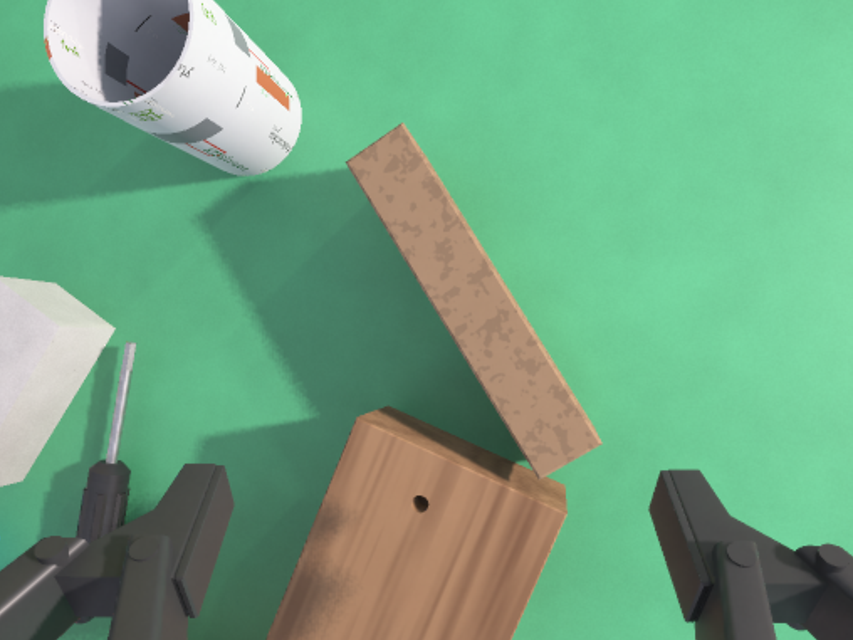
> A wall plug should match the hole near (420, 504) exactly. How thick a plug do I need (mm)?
5 millimeters
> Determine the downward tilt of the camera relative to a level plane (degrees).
79 degrees
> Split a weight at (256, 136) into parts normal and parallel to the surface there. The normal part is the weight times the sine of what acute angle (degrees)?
1 degree
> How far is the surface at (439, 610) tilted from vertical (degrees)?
90 degrees
